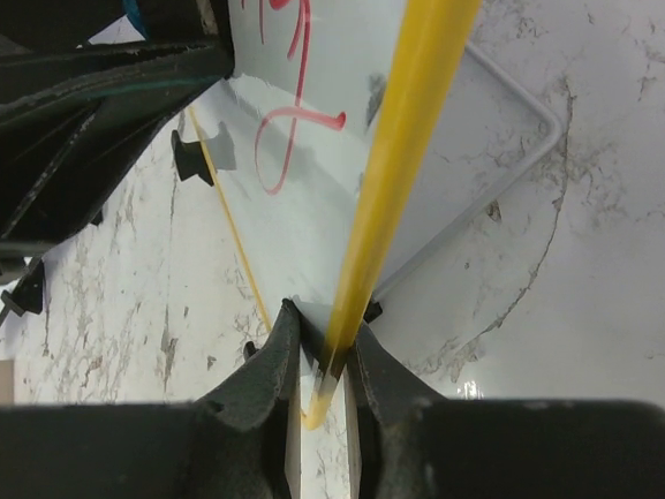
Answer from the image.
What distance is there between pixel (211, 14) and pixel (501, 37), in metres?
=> 0.125
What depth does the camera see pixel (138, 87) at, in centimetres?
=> 11.4
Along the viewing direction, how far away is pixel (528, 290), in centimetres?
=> 16.2
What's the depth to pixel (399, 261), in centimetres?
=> 20.0
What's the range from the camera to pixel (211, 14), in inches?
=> 4.6
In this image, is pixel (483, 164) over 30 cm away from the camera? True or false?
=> false
